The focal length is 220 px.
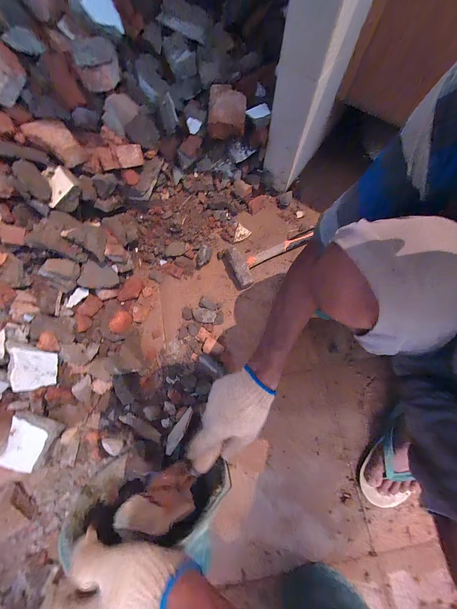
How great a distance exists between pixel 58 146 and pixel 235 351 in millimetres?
594

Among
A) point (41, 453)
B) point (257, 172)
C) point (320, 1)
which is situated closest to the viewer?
point (320, 1)

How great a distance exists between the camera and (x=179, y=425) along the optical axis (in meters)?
0.48

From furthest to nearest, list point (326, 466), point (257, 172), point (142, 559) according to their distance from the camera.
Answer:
1. point (257, 172)
2. point (326, 466)
3. point (142, 559)

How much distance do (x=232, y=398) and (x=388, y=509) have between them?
1.630 ft

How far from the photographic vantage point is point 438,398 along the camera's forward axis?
0.35 meters

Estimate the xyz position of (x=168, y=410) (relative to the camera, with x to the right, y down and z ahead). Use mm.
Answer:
(-148, 262, 544)

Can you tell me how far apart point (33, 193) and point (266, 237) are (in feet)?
1.86

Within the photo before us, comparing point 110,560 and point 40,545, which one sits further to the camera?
point 40,545

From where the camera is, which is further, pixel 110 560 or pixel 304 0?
pixel 304 0

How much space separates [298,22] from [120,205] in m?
0.50

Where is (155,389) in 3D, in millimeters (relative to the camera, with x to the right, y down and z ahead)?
(-192, 223, 576)

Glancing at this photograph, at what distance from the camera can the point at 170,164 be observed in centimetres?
56.6

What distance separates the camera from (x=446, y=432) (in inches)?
11.91

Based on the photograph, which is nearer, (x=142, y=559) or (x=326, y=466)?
(x=142, y=559)

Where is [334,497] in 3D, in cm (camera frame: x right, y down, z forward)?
(24.2, 44.2, 50.5)

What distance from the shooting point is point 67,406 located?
1.667ft

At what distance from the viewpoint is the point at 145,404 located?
549 millimetres

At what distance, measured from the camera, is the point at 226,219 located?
680 mm

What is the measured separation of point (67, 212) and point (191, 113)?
1.238 ft

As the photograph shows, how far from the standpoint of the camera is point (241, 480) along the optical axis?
0.52m

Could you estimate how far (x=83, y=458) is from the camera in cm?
52.1

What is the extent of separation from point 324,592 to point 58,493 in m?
0.58
